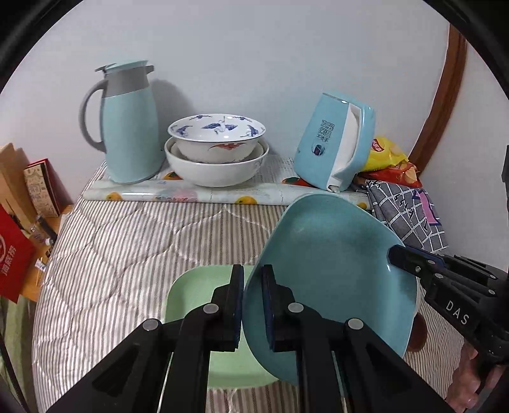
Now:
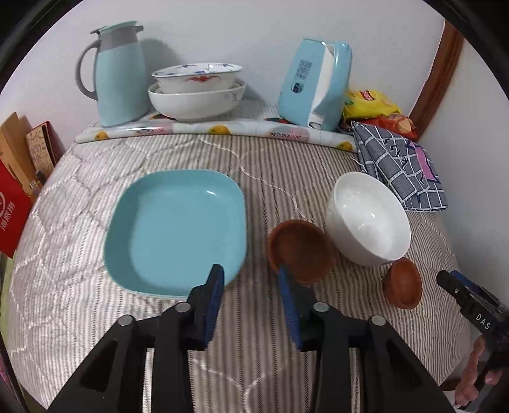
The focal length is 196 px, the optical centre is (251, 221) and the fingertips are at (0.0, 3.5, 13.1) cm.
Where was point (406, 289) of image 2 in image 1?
[414, 336]
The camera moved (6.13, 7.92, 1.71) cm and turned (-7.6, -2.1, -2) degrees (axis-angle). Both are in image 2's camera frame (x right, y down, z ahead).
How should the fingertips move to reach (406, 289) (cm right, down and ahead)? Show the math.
In image 1: (414, 336)
Lens distortion: too large to triangulate
Depth by eye ≈ 19.3 cm
Right of the camera ≈ 21.3 cm
Down from the camera ≈ 9.4 cm
From the fingertips = (right, down, depth) − fingertips = (21.3, 9.4, 19.3) − (0.0, 3.5, 13.1) = (21.3, 5.9, 6.2) cm
Between the fingers? no
